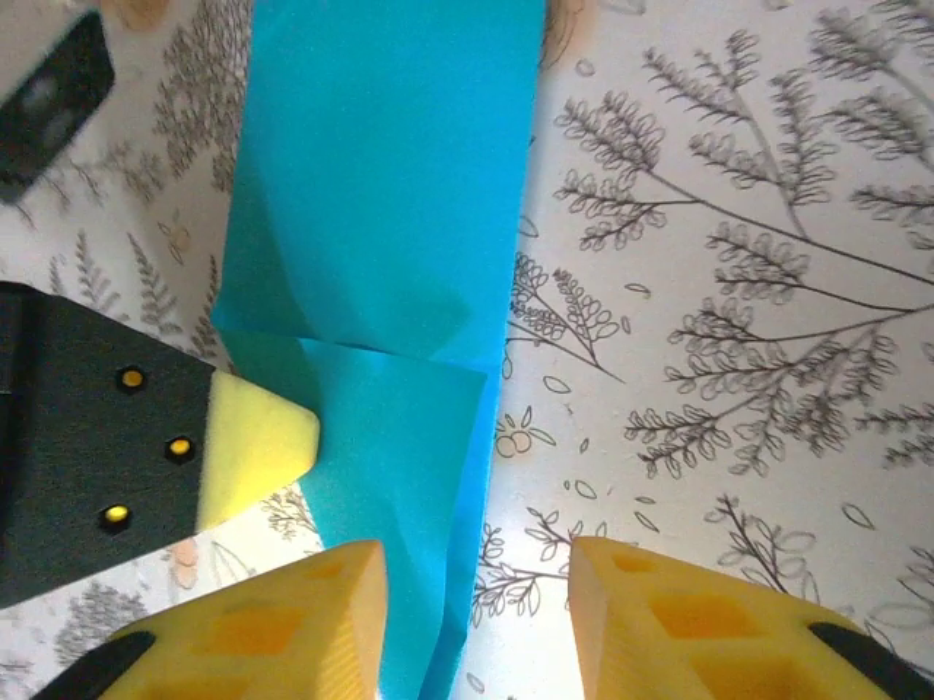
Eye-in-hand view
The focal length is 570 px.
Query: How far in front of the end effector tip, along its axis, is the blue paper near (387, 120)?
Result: Something like 8.6 centimeters.
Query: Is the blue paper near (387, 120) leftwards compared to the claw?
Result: yes
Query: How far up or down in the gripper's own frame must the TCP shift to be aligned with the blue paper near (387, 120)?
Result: You'd move 6.4 centimeters up.
